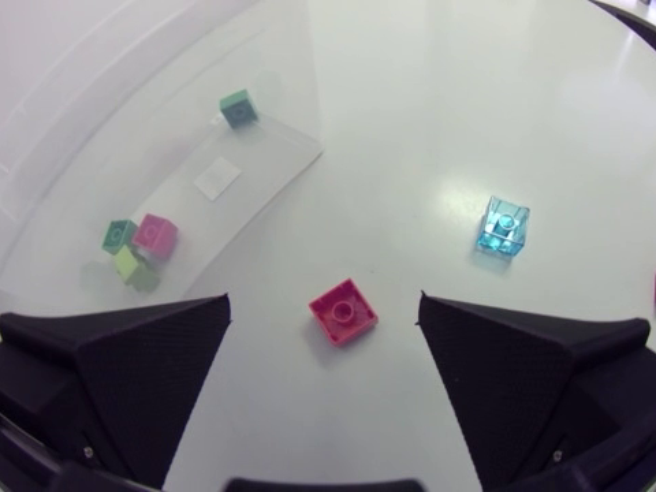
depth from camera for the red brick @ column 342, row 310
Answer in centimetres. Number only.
19.4
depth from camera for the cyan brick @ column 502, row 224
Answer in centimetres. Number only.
18.9
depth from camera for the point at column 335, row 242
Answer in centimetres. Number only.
23.3
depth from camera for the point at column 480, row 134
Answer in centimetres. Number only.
24.8
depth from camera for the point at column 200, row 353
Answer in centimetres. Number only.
8.5
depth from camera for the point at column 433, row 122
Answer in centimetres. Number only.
26.4
